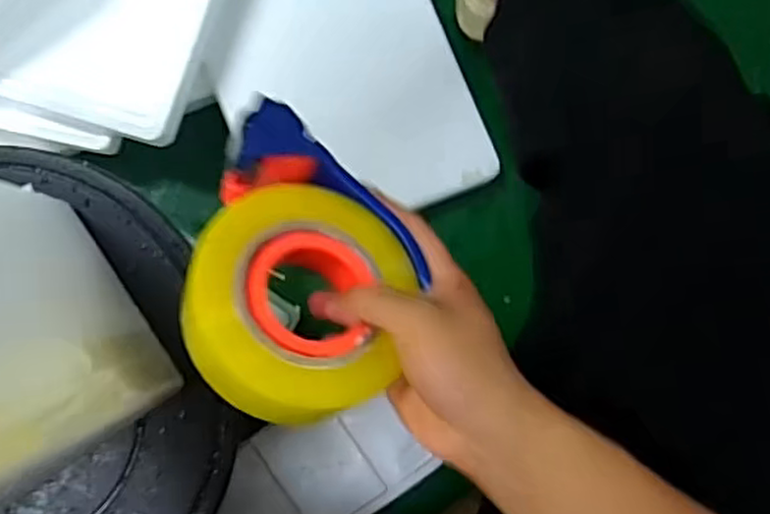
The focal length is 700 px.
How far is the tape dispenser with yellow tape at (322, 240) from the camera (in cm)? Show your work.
Endpoints: (344, 167), (254, 419)
Actual span ≈ 15.1 cm
Span in pixels = √((344 − 254)² + (419 − 167)²) = 268 px
Depth = focal length × actual span ÷ span in pixels = 700 × 15.1 ÷ 268 = 39.4 cm
